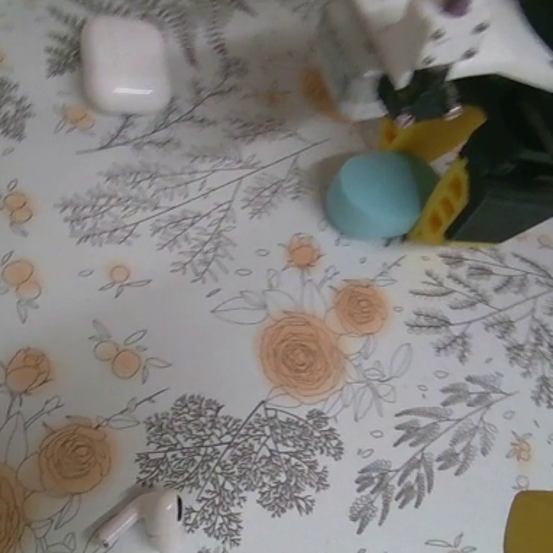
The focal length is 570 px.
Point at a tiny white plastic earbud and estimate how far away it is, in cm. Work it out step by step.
Position in the image: (159, 508)
Opposite edges: (114, 515), (182, 523)
Size in the image = sqrt((182 - 114)^2 + (523 - 515)^2) = 68 px
Actual size ≈ 2.5 cm
Depth = focal length * actual size / size in the image = 570 * 2.5 / 68 = 21.0 cm
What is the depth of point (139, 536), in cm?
20.6
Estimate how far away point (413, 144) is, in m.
0.28
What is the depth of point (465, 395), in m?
0.26
